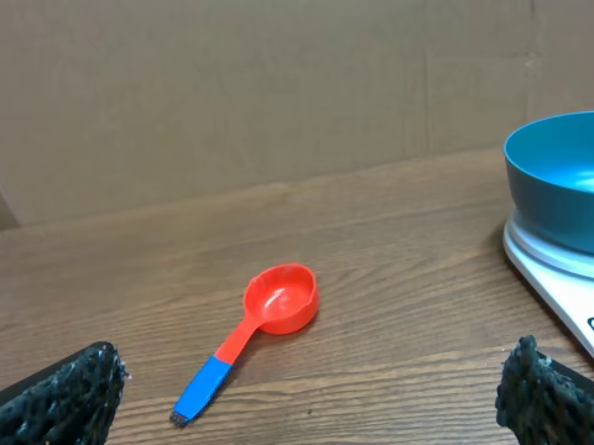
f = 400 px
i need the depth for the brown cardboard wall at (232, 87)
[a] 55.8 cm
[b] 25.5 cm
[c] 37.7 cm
a
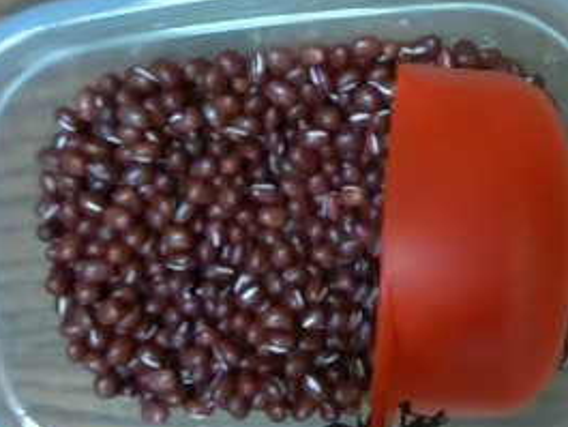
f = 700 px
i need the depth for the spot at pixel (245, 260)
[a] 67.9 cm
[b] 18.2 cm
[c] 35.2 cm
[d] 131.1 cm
b
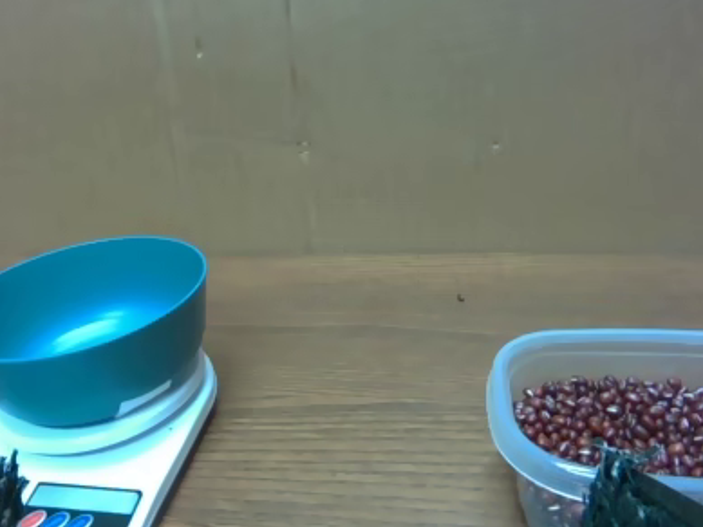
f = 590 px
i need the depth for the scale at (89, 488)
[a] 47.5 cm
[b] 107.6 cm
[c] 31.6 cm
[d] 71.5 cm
c
